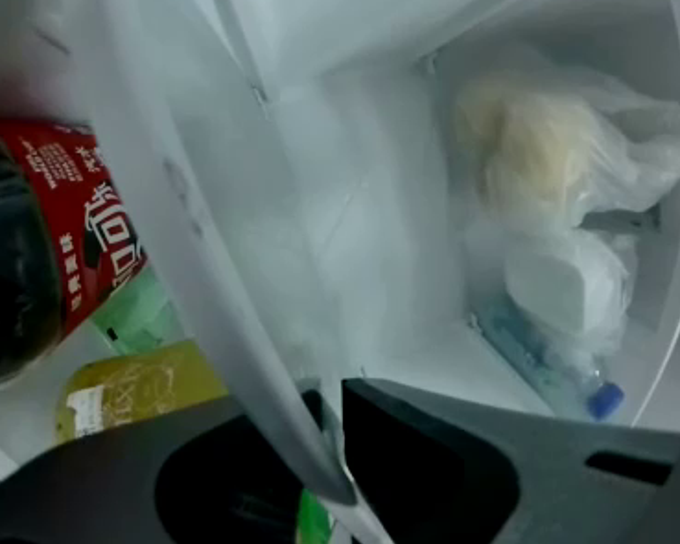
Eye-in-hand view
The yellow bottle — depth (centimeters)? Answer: The yellow bottle sits about 12.3 cm away.
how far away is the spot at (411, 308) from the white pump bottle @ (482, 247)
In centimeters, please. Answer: I'd need a view that shows the white pump bottle, and this one doesn't.
